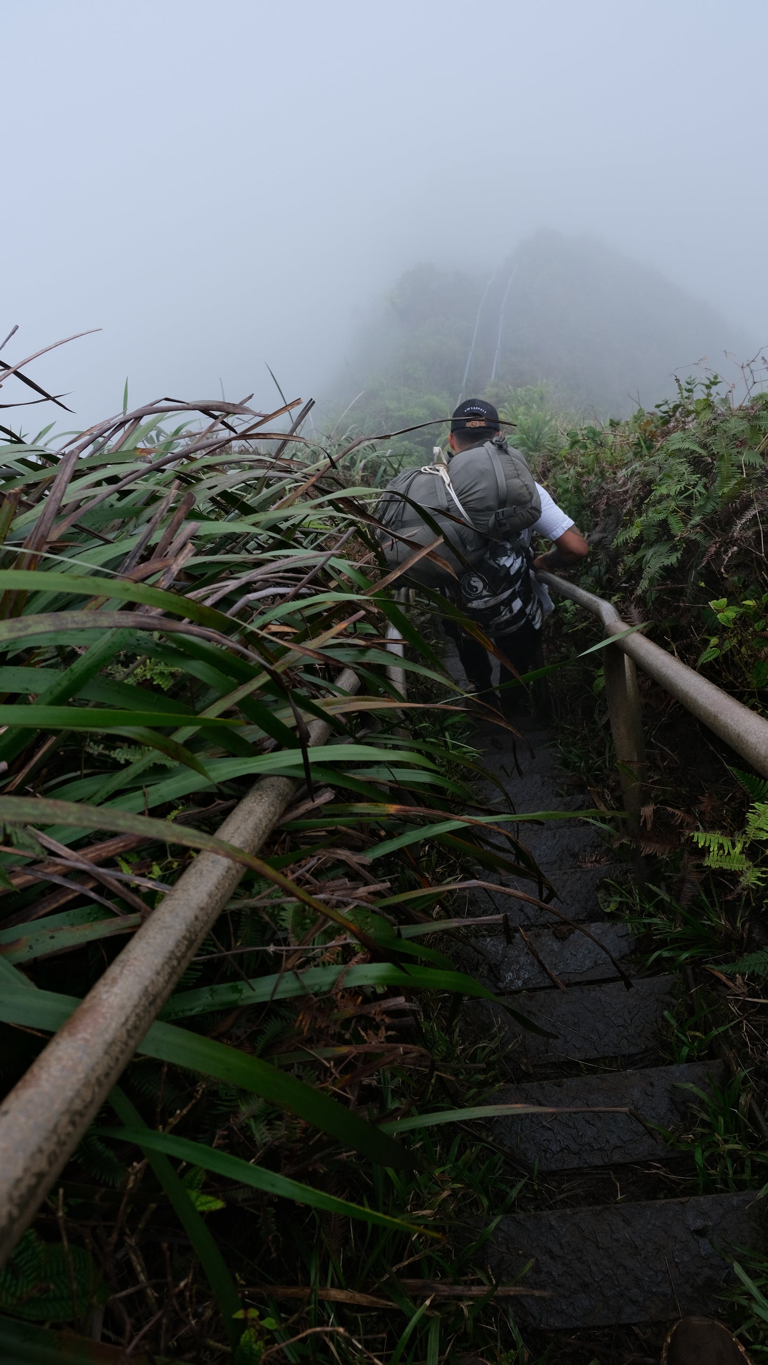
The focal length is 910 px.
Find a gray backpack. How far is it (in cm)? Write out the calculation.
Location: (465, 500)
Edges: (382, 546), (530, 472)
Apparent size = sqrt((530 - 382)^2 + (546 - 472)^2) = 165 px
Physical size ≈ 58.3 cm
Depth = focal length * physical size / apparent size = 910 * 58.3 / 165 = 321.5 cm
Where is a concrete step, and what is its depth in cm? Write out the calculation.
Location: (624, 1259)
Edges: (498, 1275), (757, 1240)
Apparent size = sqrt((757 - 498)^2 + (1275 - 1240)^2) = 261 px
Physical size ≈ 47.8 cm
Depth = focal length * physical size / apparent size = 910 * 47.8 / 261 = 166.7 cm
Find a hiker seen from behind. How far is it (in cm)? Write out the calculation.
Location: (483, 546)
Edges: (456, 410), (518, 707)
Apparent size = sqrt((518 - 456)^2 + (707 - 410)^2) = 303 px
Physical size ≈ 111.3 cm
Depth = focal length * physical size / apparent size = 910 * 111.3 / 303 = 334.3 cm
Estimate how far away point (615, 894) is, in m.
2.601
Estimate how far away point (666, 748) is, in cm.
255.3
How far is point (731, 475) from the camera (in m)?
2.501
